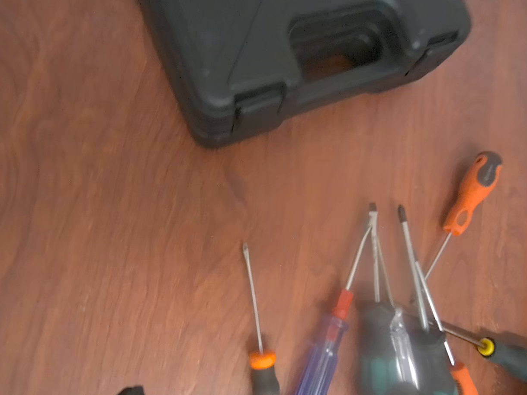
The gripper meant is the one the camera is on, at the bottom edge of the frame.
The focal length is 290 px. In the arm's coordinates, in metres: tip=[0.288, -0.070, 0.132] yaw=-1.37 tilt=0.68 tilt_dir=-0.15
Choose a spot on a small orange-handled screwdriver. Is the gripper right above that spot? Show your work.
Small orange-handled screwdriver: pixel (479, 182)
Going straight down, the gripper lands at: (223, 327)
Error right in the image ≈ 0.230 m
Error up in the image ≈ 0.116 m
Image right, in the arm's axes = (cos(yaw), sin(yaw)) = (cos(-1.37), sin(-1.37)) = (0.199, -0.980)
Image up, in the arm's axes = (-sin(yaw), cos(yaw)) = (0.980, 0.199)
Move = error right × image right + error up × image up = 0.230 × (0.199, -0.980) + 0.116 × (0.980, 0.199) = (0.159, -0.202) m
Target = tip + move = (0.288, -0.070) + (0.159, -0.202) = (0.447, -0.272) m
Distance to move = √(0.159² + (-0.202)²) = 0.257 m
Lined up (within 0.02 m)? 0.257 ≥ 0.02, so no
